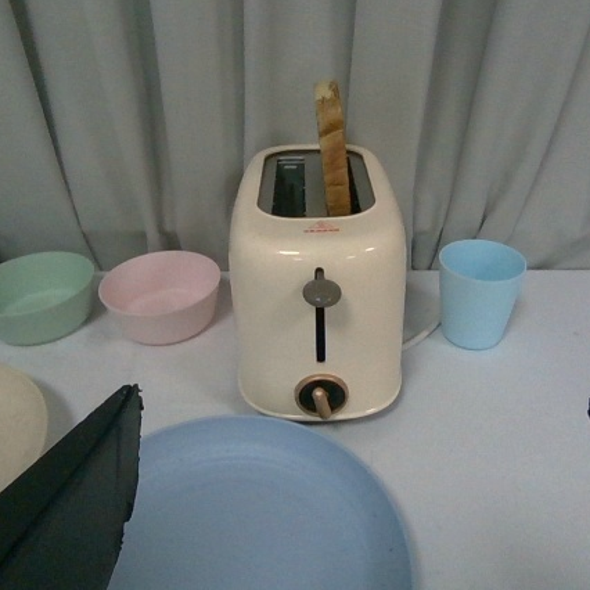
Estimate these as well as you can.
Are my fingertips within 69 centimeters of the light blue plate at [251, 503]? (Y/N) Y
